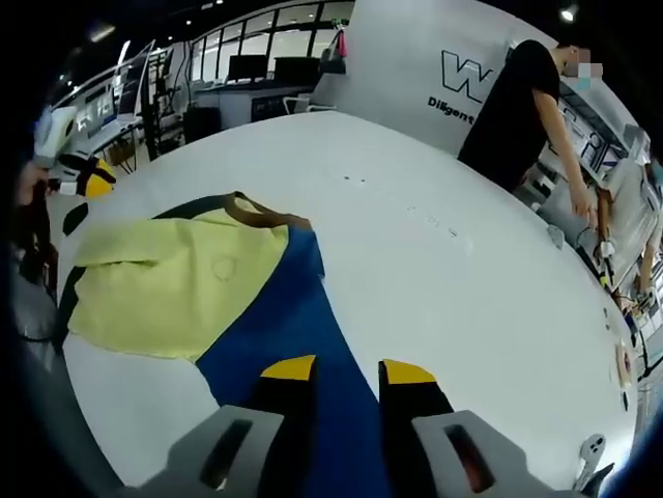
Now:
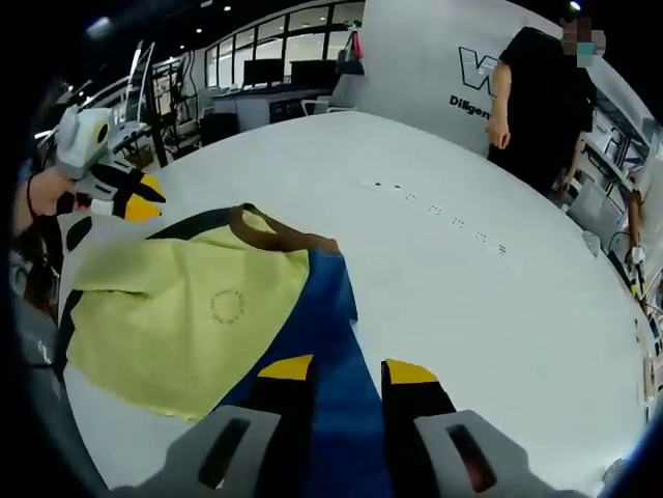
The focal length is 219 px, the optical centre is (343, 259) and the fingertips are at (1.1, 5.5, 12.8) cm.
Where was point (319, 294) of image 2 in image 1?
[295, 258]
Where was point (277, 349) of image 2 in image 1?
[262, 299]
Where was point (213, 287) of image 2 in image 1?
[214, 254]
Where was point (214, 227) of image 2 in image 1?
[211, 210]
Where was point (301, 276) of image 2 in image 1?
[282, 244]
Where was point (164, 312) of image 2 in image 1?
[170, 275]
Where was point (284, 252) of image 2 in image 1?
[268, 228]
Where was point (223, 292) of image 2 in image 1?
[221, 257]
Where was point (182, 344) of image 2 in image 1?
[187, 299]
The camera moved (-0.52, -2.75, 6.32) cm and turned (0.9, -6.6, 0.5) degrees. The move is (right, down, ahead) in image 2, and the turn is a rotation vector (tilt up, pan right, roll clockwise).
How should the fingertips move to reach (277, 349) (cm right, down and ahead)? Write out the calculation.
In image 1: (262, 299)
Lens distortion: too large to triangulate
Estimated depth ≈ 15.2 cm
Right of the camera ≈ -5.1 cm
Down from the camera ≈ 6.8 cm
Offset = (right, down, depth) - fingertips = (-5.1, 6.8, 15.2) - (1.1, 5.5, 12.8) = (-6.2, 1.3, 2.4) cm
Between the fingers? no
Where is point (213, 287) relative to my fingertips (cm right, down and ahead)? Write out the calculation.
In image 1: (214, 254)
Lens distortion: too large to triangulate
Estimated depth ≈ 17.7 cm
Right of the camera ≈ -12.1 cm
Down from the camera ≈ 2.7 cm
Offset = (right, down, depth) - fingertips = (-12.1, 2.7, 17.7) - (1.1, 5.5, 12.8) = (-13.2, -2.8, 4.9) cm
Between the fingers? no
